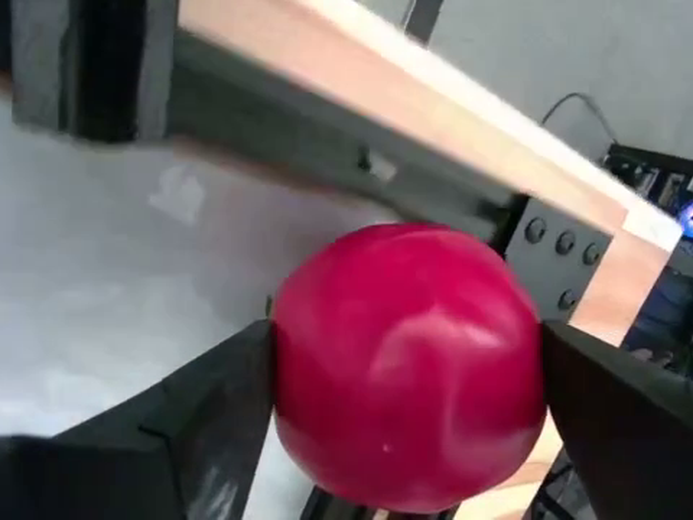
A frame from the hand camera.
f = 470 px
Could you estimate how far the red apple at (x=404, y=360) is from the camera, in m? 0.09
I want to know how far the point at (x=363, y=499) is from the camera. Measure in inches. 4
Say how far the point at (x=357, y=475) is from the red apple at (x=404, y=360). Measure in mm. 25
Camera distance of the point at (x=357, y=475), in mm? 89
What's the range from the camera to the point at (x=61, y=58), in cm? 7
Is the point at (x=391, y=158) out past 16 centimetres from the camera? No
